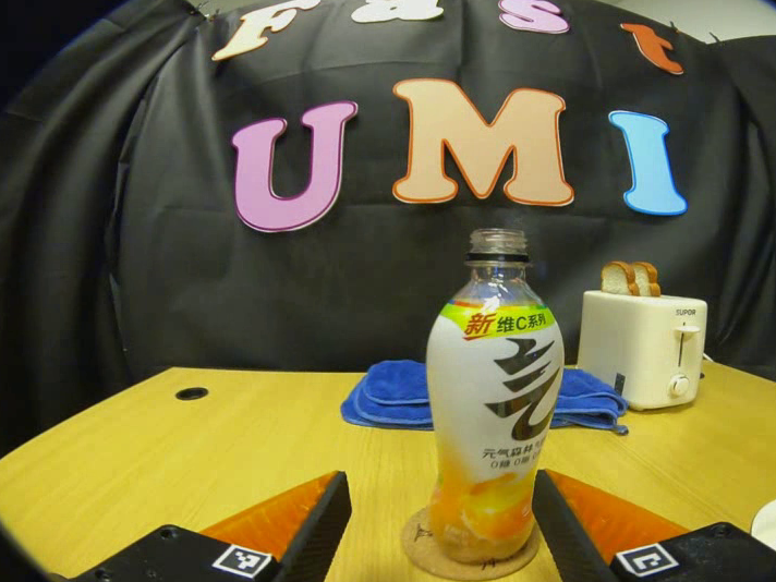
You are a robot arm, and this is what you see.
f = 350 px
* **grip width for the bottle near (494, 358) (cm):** 5.2
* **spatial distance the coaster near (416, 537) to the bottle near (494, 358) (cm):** 15.6
